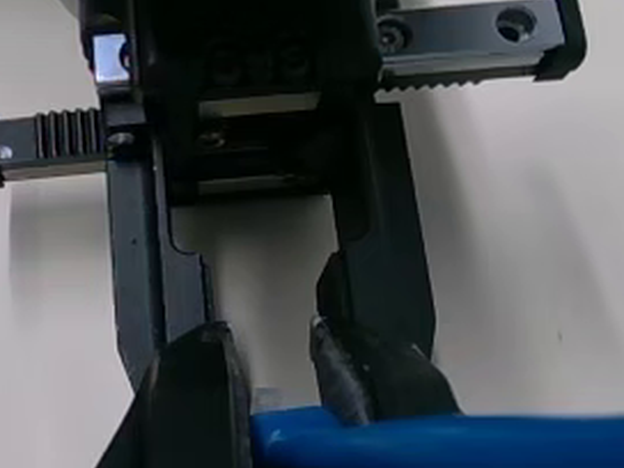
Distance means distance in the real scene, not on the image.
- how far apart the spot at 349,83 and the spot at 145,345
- 48 mm.
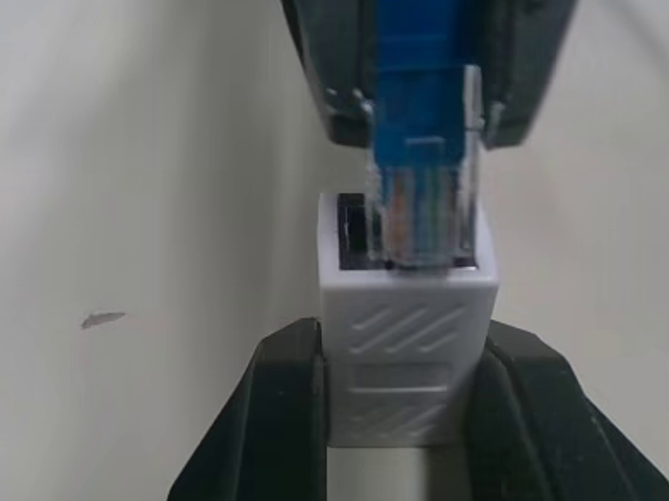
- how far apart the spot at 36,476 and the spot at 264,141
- 79 mm.
